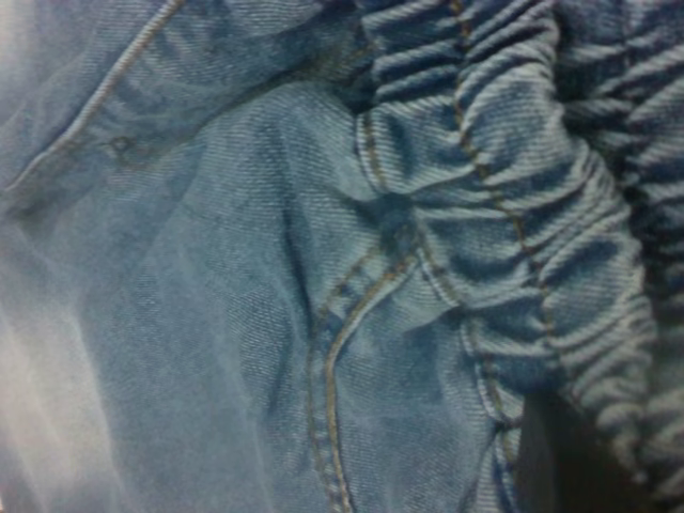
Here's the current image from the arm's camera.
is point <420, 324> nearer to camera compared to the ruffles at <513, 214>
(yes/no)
no
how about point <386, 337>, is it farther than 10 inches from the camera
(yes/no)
no
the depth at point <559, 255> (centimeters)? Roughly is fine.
The camera is 11 centimeters from point <559, 255>.
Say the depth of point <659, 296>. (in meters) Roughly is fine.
It's about 0.10 meters away.
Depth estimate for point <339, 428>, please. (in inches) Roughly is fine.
Roughly 6 inches from the viewpoint.
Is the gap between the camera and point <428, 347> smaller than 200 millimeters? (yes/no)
yes
